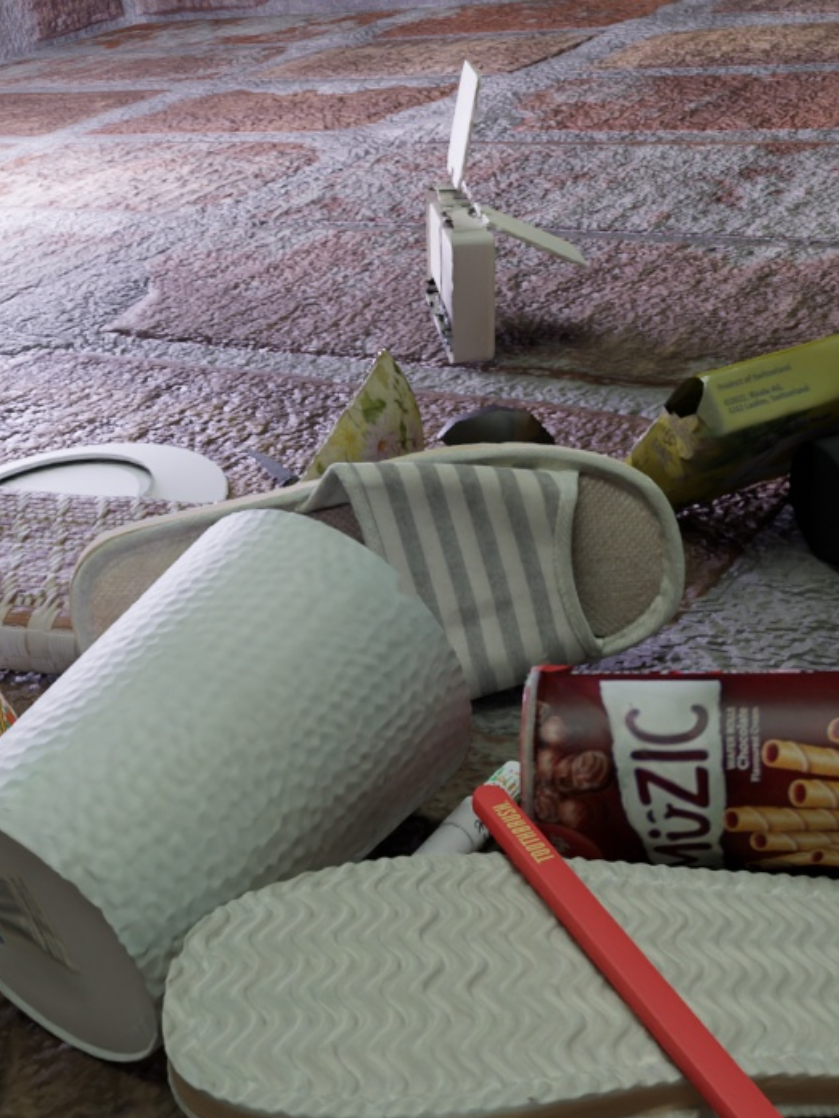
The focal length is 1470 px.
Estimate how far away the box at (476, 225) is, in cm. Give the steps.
Endpoints: (466, 62), (582, 265)
Physical size ≈ 16.4 cm
Apparent size = √((582 − 466)² + (265 − 62)²) = 234 px
Depth = focal length × physical size ÷ apparent size = 1470 × 16.4 ÷ 234 = 103.0 cm
